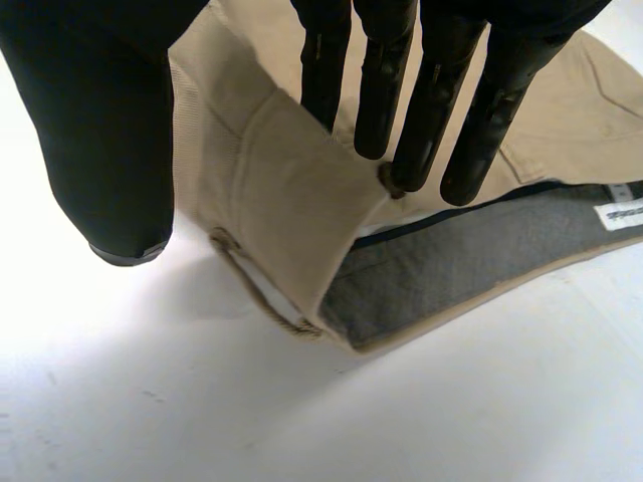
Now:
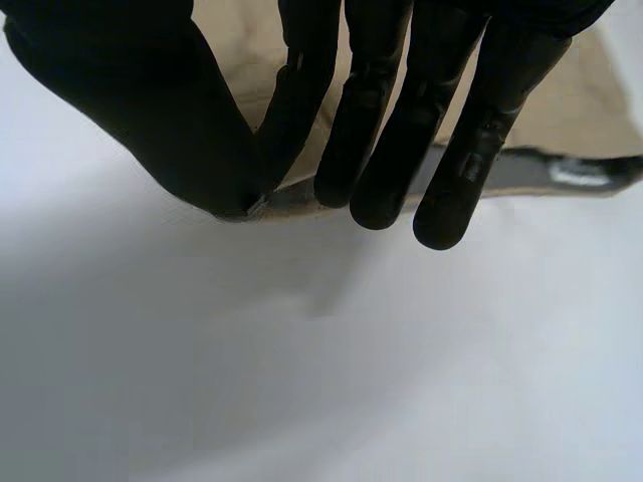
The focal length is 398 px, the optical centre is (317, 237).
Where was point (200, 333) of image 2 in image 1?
[246, 378]
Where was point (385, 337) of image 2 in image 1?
[448, 336]
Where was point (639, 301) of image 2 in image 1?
out of view
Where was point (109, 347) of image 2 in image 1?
[152, 415]
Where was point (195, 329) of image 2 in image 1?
[239, 375]
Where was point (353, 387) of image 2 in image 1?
[429, 399]
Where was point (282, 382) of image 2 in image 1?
[349, 411]
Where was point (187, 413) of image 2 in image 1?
[251, 469]
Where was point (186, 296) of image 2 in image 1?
[222, 342]
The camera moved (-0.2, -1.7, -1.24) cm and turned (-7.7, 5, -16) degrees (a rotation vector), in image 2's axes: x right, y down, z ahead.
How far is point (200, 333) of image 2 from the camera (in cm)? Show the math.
In image 1: (246, 378)
Lens distortion: small
With the camera's turn undone = (246, 378) rotated by (7.7, -5, 16) degrees = (184, 294)
Parallax in y = 294 − 333 = -39 px
Pixels from centre = 294 − 237 = 57 px
Depth = (focal length × move down − pixels from centre × move ahead) ÷ parallax = (398 × (-1.7) − 57 × (-1.24)) ÷ (-39) = (-676.6 − (-70.68)) ÷ (-39) = -605.92 ÷ (-39) = 15.5 cm
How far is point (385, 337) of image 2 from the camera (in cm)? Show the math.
In image 1: (448, 336)
Lens distortion: small
With the camera's turn undone = (448, 336) rotated by (7.7, -5, 16) degrees = (384, 306)
Parallax in y = 306 − 337 = -31 px
Pixels from centre = 306 − 237 = 69 px
Depth = (focal length × move down − pixels from centre × move ahead) ÷ parallax = (398 × (-1.7) − 69 × (-1.24)) ÷ (-31) = (-676.6 − (-85.56)) ÷ (-31) = -591.04 ÷ (-31) = 19.1 cm
